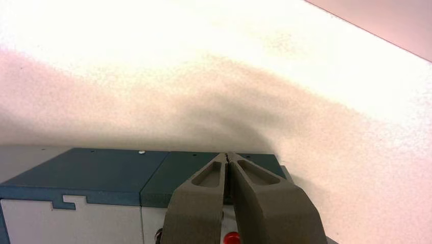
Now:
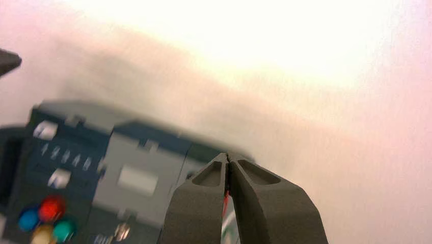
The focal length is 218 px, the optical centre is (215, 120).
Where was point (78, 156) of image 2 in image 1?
out of view
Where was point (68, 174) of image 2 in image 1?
out of view
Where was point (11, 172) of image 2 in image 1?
out of view
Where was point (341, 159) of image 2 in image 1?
out of view
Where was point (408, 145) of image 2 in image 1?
out of view
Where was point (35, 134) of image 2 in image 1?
out of view
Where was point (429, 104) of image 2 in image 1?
out of view
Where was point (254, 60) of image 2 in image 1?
hidden
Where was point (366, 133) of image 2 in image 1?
out of view
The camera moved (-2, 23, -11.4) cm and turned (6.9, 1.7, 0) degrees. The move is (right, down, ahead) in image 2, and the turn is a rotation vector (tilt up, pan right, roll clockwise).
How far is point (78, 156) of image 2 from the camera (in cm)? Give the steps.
In image 1: out of view, so can't triangulate
Depth by eye ≈ 27.4 cm
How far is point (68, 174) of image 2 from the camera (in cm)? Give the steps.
In image 1: out of view, so can't triangulate
Depth by eye ≈ 27.8 cm
